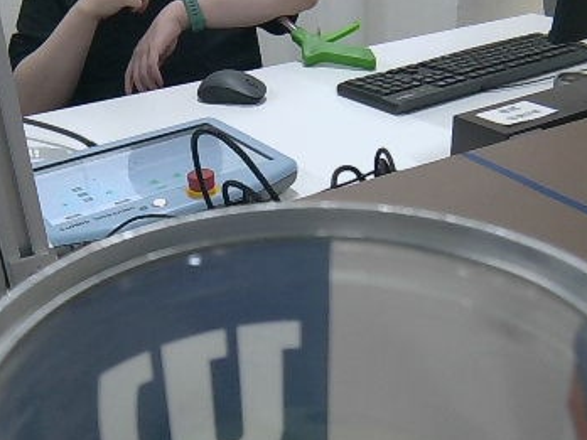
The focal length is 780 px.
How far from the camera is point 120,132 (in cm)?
109.2

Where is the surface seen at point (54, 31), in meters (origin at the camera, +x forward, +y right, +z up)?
(1.369, -0.413, 0.326)

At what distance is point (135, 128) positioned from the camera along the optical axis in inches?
43.47

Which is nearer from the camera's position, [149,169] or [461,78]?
[149,169]

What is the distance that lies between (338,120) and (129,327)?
3.153 feet

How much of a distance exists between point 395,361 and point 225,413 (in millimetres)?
37

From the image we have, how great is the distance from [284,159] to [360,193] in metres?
0.270

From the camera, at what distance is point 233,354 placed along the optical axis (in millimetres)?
163

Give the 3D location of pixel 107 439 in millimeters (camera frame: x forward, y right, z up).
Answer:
(148, -36, -43)

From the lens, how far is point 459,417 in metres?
0.157

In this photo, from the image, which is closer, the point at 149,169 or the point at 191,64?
the point at 149,169

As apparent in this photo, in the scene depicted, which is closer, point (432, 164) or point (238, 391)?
point (238, 391)

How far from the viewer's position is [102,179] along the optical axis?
34.18 inches

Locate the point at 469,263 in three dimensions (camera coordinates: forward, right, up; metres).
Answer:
(0.165, 0.037, -0.009)

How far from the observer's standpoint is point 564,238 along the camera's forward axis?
552 mm

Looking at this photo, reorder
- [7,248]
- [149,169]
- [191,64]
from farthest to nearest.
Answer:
[191,64], [149,169], [7,248]

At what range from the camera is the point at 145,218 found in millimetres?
773

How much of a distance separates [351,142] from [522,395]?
2.889ft

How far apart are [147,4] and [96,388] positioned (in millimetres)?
1327

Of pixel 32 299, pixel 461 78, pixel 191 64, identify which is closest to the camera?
pixel 32 299

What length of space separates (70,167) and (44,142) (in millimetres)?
171

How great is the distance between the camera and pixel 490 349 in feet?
0.519

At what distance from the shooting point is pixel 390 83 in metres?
1.181
